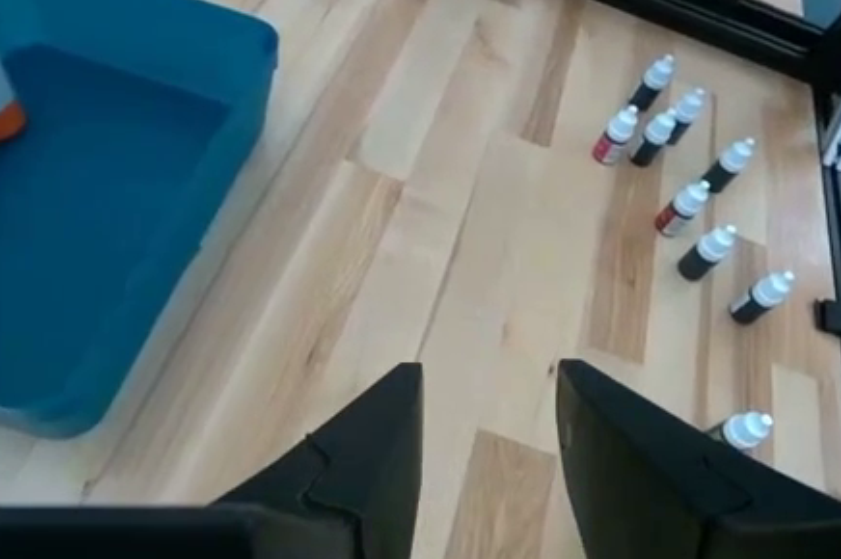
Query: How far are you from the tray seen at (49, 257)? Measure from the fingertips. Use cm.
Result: 31.6 centimeters
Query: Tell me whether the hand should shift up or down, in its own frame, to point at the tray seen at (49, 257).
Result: down
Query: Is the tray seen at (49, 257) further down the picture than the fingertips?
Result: no
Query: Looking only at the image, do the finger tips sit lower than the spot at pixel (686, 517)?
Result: no
